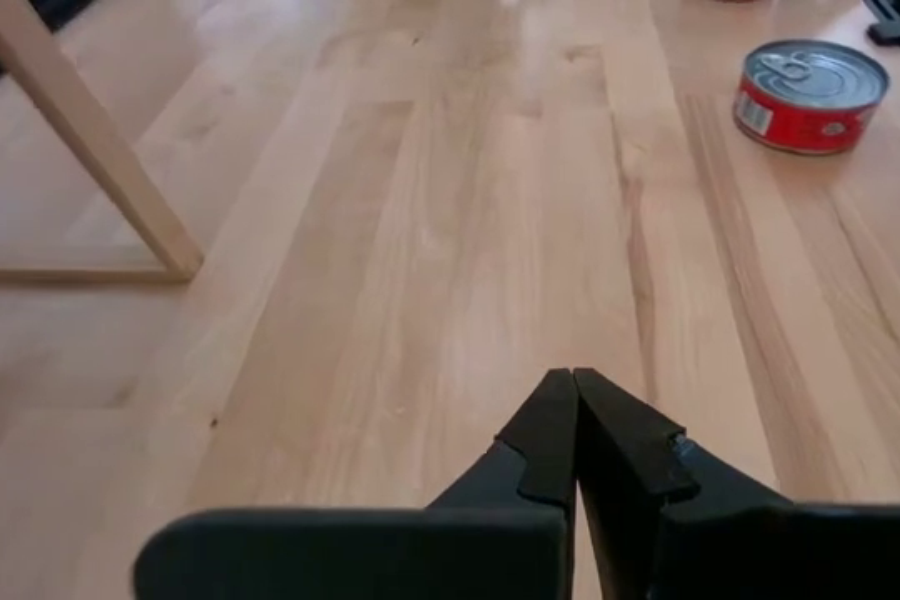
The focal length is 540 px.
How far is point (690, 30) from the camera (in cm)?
44.7
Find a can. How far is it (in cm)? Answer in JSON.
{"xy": [810, 92], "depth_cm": 32.5}
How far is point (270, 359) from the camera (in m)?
0.255
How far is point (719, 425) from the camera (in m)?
0.226
